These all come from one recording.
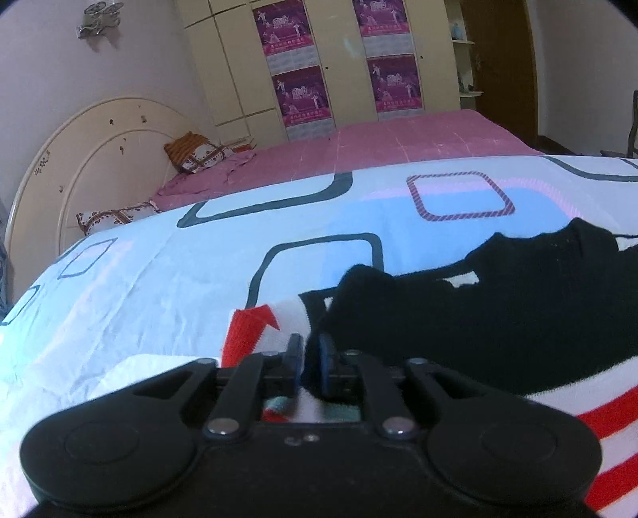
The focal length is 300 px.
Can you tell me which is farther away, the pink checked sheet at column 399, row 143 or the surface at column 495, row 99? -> My answer is the surface at column 495, row 99.
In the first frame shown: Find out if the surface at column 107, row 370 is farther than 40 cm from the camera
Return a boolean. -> false
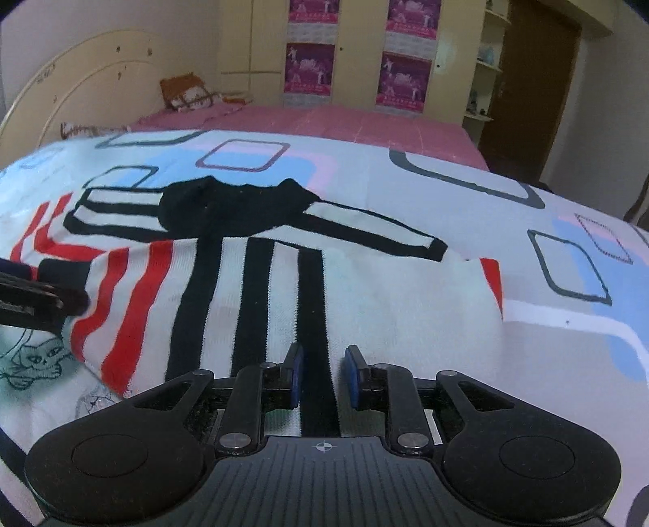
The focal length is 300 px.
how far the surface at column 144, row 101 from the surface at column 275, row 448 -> It comes to 194.0 cm.
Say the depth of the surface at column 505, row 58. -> 183.0 cm or so.
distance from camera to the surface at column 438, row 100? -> The camera is 197.6 cm from the surface at column 438, row 100.
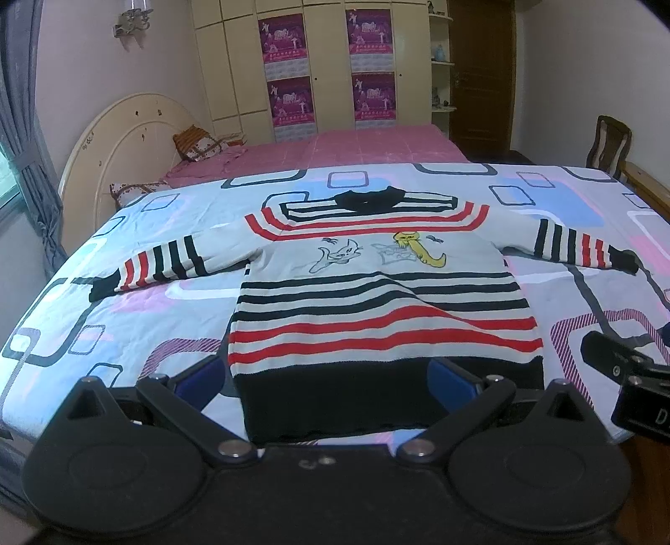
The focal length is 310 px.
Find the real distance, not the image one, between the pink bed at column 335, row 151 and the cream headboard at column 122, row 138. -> About 123.0 cm, straight-line.
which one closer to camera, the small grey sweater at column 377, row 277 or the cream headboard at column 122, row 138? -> The small grey sweater, it seems.
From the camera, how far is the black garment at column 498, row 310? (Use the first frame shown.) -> Around 15.8 cm.
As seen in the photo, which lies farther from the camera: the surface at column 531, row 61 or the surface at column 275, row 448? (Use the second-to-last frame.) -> The surface at column 531, row 61, it's more distant.
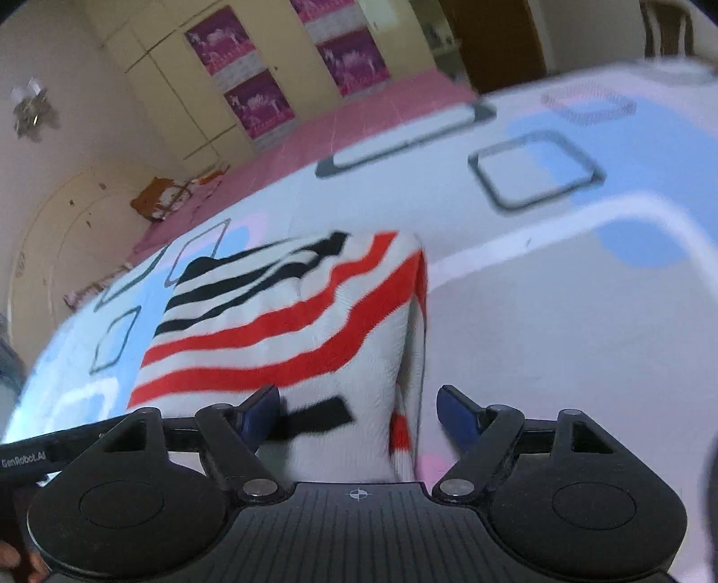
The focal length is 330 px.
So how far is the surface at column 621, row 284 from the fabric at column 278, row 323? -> I'd say 20.6 cm.
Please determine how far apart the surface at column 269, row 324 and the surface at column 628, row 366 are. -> About 20.2 cm.
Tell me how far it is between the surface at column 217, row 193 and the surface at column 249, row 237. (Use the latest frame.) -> 158.3 cm or so.
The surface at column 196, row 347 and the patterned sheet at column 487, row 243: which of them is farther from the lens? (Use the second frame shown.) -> The more distant is the patterned sheet at column 487, row 243.
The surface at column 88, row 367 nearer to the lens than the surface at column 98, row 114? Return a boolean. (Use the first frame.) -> true
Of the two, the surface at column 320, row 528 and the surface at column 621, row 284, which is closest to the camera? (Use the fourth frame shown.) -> The closer one is the surface at column 320, row 528.
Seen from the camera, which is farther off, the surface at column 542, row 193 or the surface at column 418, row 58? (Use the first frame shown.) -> It's the surface at column 418, row 58.
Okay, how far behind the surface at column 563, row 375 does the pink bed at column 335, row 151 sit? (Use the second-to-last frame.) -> Around 140.3 cm deeper.
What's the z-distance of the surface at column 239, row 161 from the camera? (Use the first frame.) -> 170.5 cm from the camera.
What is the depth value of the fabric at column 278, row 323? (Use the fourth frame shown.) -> Maybe 19.6 cm.
